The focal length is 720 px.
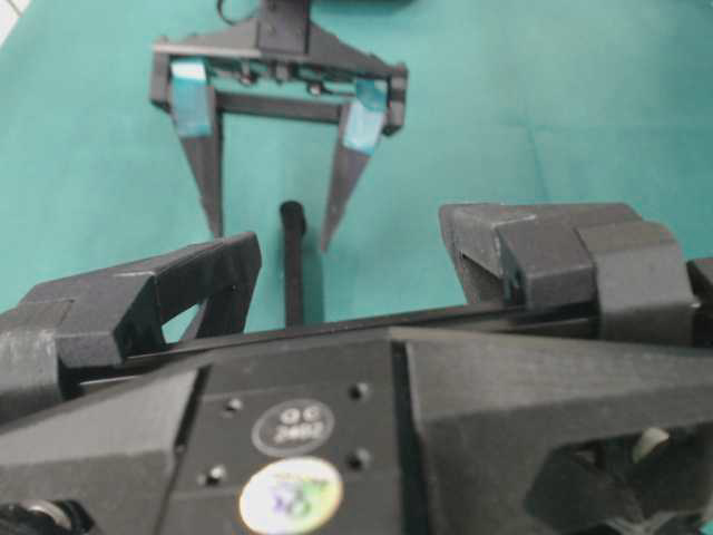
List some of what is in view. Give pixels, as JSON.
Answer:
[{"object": "strip", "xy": [293, 269]}]

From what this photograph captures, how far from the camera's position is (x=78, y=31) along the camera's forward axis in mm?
673

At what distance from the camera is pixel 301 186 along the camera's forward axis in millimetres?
542

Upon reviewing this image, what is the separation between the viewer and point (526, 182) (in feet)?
1.66

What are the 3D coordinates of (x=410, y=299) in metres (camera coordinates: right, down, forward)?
(0.036, 0.014, 0.456)

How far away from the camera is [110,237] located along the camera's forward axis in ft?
1.65

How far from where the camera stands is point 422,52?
620 millimetres

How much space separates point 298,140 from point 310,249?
120mm

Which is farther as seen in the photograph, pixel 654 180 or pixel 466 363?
pixel 654 180

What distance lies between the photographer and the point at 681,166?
1.620 ft

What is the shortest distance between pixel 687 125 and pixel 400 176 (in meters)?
0.21

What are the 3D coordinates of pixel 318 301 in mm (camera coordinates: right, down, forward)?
(-22, 15, 468)

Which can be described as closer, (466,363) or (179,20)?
(466,363)

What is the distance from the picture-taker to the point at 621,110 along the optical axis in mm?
537

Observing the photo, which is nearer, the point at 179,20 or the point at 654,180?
the point at 654,180

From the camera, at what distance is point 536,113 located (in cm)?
54.9

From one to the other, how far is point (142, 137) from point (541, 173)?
1.004ft

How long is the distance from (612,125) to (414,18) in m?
0.22
